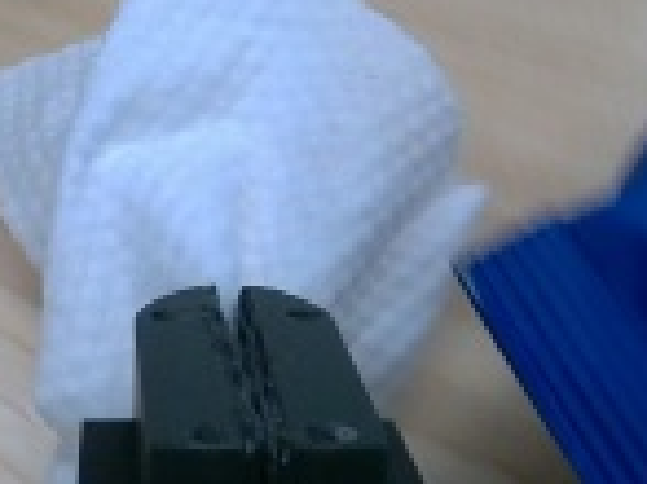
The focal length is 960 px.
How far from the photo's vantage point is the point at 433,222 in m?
0.140

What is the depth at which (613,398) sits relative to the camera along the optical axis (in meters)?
0.096

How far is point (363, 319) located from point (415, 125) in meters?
0.034

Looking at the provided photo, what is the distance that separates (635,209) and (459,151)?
61mm

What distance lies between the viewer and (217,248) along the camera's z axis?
11.9 cm

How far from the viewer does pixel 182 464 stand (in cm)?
7.5

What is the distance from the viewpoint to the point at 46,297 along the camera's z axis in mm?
120

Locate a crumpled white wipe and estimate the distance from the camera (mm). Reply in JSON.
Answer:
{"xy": [239, 160], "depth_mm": 133}

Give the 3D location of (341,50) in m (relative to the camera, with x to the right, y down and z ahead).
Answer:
(0.002, -0.029, 0.151)

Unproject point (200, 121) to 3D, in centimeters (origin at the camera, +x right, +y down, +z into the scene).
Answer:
(-1.8, -1.7, 13.9)

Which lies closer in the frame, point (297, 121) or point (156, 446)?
point (156, 446)

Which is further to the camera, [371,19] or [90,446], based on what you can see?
[371,19]

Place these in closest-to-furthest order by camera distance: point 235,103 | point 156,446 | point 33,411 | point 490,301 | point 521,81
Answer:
point 156,446 → point 490,301 → point 33,411 → point 235,103 → point 521,81

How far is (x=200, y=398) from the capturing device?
0.270ft

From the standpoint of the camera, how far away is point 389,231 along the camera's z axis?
0.135 m

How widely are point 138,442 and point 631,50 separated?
128 millimetres

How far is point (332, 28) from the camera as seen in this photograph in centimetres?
15.3

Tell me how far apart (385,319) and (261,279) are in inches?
0.71
